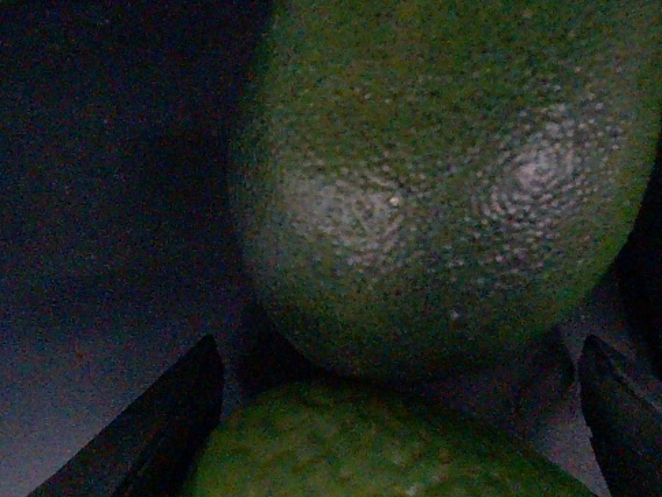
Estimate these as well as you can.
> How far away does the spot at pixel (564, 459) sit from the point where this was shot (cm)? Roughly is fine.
10 centimeters.
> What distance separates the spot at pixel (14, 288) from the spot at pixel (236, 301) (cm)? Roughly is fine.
4 centimeters.
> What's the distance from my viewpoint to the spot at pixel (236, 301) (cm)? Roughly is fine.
11 centimeters.
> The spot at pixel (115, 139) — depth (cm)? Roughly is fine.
11 centimeters.
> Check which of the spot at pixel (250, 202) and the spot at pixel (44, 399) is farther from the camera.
The spot at pixel (44, 399).
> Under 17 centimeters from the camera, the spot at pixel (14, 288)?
Yes.
